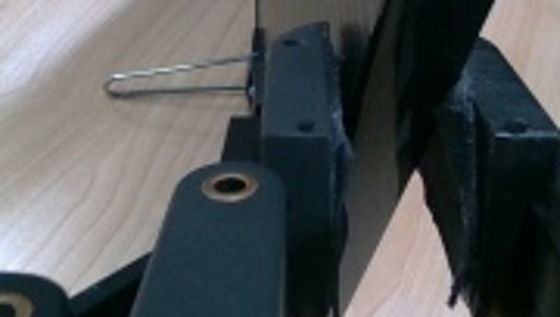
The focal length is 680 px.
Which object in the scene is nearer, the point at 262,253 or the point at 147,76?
the point at 262,253

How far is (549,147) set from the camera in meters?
0.077

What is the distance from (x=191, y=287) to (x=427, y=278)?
284 mm

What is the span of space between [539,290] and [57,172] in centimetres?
23.6

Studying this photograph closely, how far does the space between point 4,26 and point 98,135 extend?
0.067 metres

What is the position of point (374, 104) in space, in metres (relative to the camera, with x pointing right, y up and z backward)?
(0.013, 0.007, -0.089)

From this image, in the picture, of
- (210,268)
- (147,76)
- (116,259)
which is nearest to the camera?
(210,268)

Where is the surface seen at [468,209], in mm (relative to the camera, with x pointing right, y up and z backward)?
(23, -6, -81)

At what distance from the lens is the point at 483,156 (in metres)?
0.080

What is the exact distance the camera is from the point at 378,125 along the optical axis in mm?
90

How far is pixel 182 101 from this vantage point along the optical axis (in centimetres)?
32.5

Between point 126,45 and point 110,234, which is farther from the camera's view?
point 126,45

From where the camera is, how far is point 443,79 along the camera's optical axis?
82 millimetres

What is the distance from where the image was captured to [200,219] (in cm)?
7.2

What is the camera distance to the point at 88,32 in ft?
1.058

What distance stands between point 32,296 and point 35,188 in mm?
225

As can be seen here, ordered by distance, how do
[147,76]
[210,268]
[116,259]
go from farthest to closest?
[147,76] > [116,259] > [210,268]

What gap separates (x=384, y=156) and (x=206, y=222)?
1.22 inches

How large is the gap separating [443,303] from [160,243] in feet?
0.921

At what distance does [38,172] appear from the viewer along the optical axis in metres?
0.280

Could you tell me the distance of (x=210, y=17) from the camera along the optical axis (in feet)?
1.169

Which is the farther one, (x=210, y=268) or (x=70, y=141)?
(x=70, y=141)

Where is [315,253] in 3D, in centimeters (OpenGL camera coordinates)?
(0.4, -1.1, -8.5)
